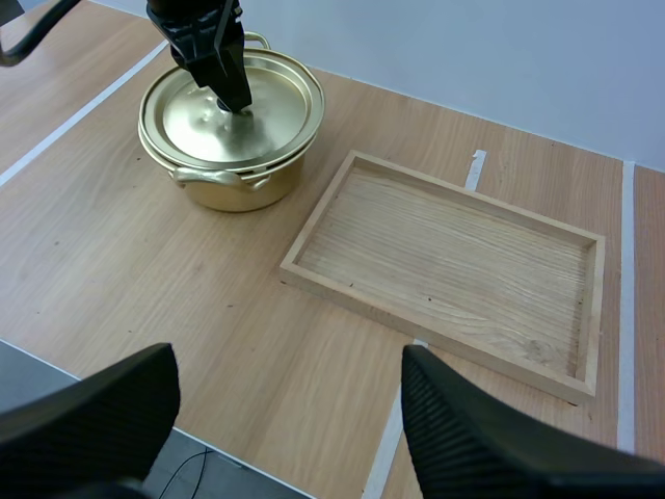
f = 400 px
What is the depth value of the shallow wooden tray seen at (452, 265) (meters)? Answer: 0.367 meters
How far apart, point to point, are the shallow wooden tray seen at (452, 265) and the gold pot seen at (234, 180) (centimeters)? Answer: 20.4 centimeters
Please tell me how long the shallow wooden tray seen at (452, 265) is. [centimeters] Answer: 25.9 centimeters
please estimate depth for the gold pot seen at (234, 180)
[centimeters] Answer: 31.2 centimeters
